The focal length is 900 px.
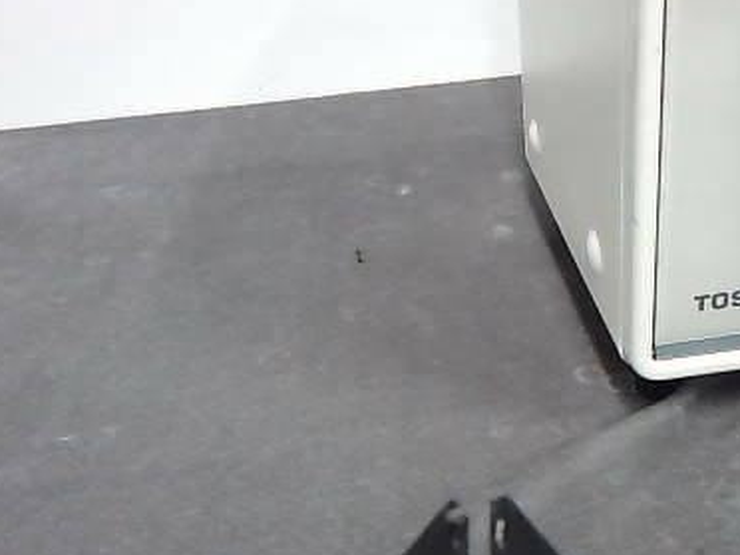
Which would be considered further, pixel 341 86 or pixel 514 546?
pixel 341 86

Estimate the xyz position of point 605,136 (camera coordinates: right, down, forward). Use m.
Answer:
(0.077, -0.047, 0.293)

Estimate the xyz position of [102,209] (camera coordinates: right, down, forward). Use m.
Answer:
(-0.156, -0.039, 0.560)

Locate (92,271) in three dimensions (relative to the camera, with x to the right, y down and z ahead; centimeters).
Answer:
(-14.2, -0.3, 49.1)

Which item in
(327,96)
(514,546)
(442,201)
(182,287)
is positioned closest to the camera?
(514,546)

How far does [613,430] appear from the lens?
322 millimetres

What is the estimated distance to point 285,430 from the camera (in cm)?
35.0

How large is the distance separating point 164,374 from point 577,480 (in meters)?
0.18

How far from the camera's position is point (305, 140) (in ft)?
2.06

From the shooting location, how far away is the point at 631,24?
24.9 cm

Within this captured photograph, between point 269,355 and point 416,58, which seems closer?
point 269,355

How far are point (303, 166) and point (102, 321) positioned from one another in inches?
7.39

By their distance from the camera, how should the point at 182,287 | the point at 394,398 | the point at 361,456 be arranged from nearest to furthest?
the point at 361,456
the point at 394,398
the point at 182,287

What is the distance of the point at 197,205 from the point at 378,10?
21.9cm

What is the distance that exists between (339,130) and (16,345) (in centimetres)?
27.9

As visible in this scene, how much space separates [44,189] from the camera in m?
0.60

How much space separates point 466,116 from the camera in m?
0.63

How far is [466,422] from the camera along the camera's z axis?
1.111 feet

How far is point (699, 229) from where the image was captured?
27.8cm

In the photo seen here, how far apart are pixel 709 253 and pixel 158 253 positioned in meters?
0.31

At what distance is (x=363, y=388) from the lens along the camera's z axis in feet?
1.21

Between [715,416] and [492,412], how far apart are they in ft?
0.27

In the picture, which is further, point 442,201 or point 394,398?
point 442,201
